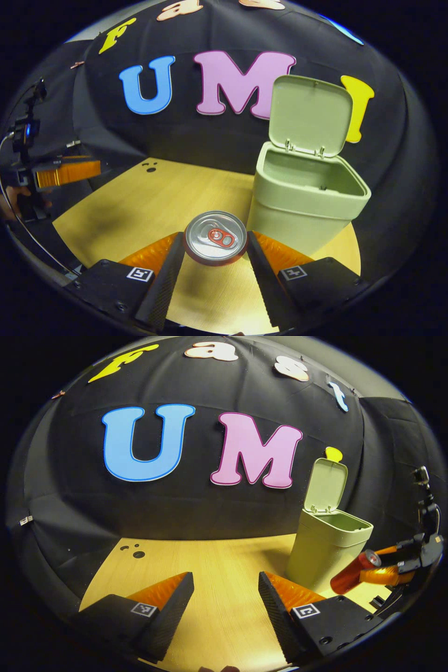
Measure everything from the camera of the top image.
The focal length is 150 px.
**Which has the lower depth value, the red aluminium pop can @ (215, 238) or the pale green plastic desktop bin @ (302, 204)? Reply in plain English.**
Of the red aluminium pop can @ (215, 238) and the pale green plastic desktop bin @ (302, 204), the lower depth value goes to the red aluminium pop can.

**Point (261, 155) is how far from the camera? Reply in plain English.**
The camera sees point (261, 155) at a depth of 26.4 centimeters.

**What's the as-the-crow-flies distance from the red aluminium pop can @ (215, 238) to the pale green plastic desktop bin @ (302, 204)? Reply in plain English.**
As the crow flies, the red aluminium pop can @ (215, 238) to the pale green plastic desktop bin @ (302, 204) is 12.6 centimeters.

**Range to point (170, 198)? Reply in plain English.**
The z-distance from the camera to point (170, 198) is 53.0 centimeters.

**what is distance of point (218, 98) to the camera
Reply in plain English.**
The depth of point (218, 98) is 48.2 centimeters.

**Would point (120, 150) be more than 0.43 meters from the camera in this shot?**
Yes.

